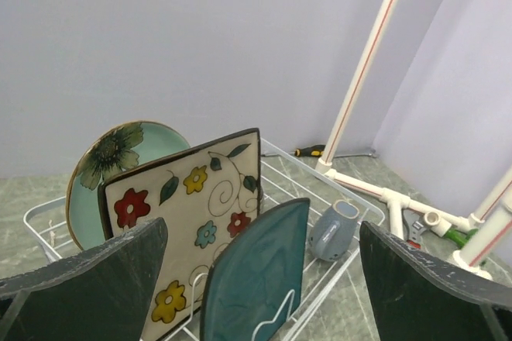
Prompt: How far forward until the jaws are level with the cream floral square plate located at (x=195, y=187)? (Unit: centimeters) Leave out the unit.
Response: 14.8

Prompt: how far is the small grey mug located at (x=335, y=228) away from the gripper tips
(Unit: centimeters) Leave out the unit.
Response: 38.1

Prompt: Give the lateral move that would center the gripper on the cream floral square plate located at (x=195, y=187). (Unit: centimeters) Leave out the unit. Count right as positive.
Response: -8.2

